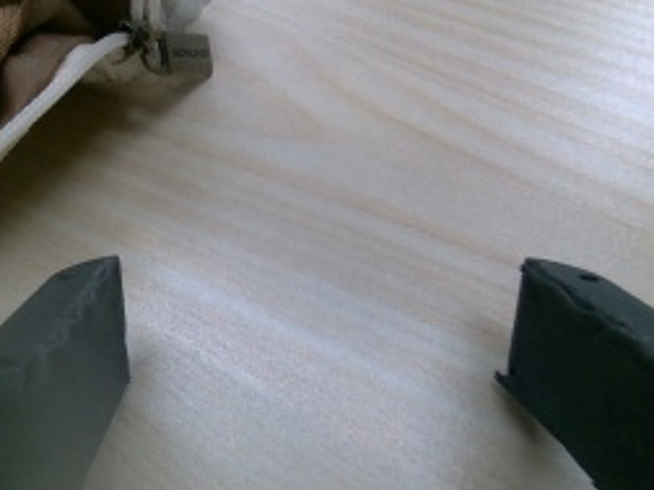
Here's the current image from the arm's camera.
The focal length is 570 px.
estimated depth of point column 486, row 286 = 13 centimetres.
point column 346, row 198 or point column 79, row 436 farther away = Point column 346, row 198.
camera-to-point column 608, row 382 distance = 8 centimetres.
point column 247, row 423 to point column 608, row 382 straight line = 6 centimetres.
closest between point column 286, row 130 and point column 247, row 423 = Point column 247, row 423.
